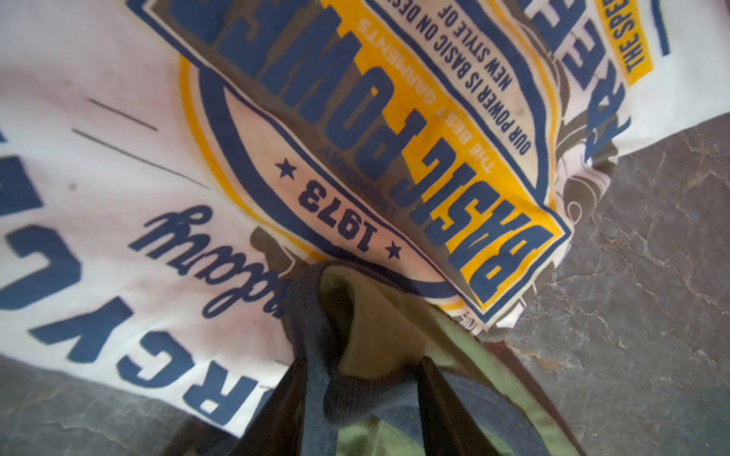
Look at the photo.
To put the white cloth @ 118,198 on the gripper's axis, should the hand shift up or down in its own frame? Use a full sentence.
In the gripper's frame, pointing straight at the white cloth @ 118,198 requires the gripper to move up.
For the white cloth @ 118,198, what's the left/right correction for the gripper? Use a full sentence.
For the fingers to line up with the white cloth @ 118,198, the hand should shift 8 cm left.
